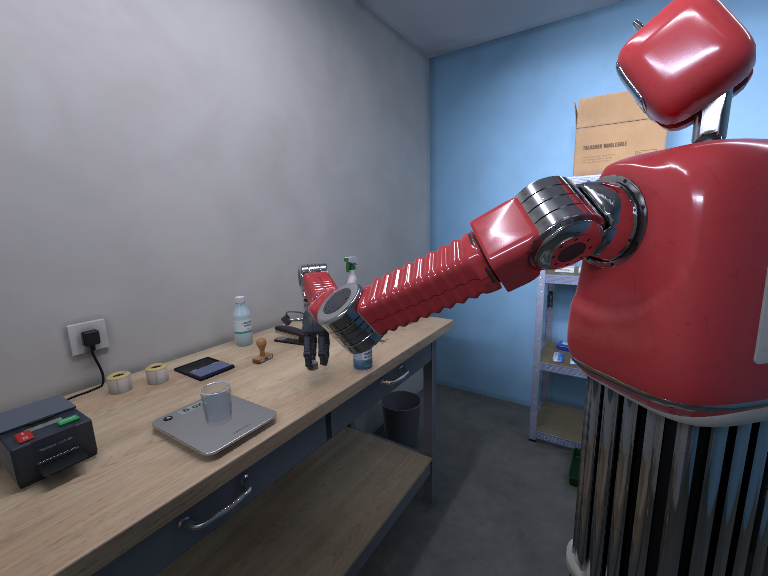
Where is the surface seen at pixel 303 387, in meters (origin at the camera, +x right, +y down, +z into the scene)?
(-0.213, 0.264, 0.942)

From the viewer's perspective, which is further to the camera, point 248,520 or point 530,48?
point 530,48

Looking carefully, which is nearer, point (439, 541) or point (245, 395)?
point (245, 395)

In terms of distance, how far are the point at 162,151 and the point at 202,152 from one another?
13.0 centimetres

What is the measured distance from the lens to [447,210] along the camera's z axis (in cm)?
257.3

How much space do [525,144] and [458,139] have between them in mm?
451

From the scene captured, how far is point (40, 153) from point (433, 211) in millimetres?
2154

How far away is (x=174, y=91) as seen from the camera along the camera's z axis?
1.102 meters

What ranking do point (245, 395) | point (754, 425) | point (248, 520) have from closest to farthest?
point (754, 425) < point (245, 395) < point (248, 520)

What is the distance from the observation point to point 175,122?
1112mm

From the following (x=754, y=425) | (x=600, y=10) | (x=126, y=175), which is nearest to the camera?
(x=754, y=425)

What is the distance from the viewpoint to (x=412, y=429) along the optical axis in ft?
6.634

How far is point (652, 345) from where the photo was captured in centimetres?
44.7

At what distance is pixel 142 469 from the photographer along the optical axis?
25.22 inches

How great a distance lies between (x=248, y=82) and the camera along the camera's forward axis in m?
1.312

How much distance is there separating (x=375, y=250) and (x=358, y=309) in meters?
1.532

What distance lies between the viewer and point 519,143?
7.347 feet

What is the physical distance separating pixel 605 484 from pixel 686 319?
1.089 ft

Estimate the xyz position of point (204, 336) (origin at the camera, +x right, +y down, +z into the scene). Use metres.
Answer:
(-0.630, 0.170, 1.248)

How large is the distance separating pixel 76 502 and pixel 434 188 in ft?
8.044

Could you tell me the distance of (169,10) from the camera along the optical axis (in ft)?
3.517

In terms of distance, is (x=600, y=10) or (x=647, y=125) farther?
(x=600, y=10)

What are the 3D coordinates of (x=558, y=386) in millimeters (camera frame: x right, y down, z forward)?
(1160, 655, 2363)
